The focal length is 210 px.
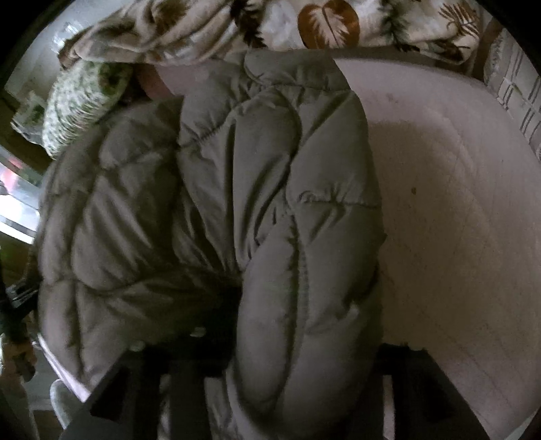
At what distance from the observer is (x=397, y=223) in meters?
0.16

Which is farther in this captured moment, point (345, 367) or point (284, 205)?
point (284, 205)

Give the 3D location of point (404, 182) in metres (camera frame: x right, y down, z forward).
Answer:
(0.124, -0.052, 0.166)

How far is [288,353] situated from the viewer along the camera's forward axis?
2.80 inches

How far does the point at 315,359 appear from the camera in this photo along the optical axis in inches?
2.63

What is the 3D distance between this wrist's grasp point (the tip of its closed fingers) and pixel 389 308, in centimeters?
9.1

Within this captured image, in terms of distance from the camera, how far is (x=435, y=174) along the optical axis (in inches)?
6.23

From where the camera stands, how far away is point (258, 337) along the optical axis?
7.7 cm

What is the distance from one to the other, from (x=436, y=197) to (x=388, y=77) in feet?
0.75

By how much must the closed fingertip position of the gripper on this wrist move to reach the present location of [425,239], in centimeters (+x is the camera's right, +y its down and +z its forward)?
(12.9, -3.5, 1.6)

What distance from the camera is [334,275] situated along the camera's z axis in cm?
7.6

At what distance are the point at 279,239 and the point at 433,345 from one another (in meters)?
0.16

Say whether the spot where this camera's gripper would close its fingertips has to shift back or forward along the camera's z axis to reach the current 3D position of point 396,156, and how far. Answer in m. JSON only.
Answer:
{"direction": "forward", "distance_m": 0.046}

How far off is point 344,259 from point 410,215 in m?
0.12

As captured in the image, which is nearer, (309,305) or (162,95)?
(309,305)

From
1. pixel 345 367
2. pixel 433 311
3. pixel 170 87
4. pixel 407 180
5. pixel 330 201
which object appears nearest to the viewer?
pixel 345 367

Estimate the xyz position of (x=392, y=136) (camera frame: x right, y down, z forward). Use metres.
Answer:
(0.131, -0.111, 0.184)

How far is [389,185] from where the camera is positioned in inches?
6.64

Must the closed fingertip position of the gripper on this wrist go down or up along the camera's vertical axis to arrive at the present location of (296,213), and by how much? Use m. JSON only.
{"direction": "up", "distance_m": 0.047}

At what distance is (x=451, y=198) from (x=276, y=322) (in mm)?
200

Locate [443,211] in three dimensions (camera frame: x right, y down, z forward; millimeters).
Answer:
(158, -24, 146)

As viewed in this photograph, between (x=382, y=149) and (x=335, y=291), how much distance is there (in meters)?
0.18

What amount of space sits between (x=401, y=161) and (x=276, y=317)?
0.19 metres

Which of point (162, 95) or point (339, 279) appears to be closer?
point (339, 279)

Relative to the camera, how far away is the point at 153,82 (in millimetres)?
332

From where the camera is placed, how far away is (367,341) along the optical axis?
2.64 inches

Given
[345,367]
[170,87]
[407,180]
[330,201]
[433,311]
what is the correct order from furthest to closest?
[170,87] → [407,180] → [433,311] → [330,201] → [345,367]
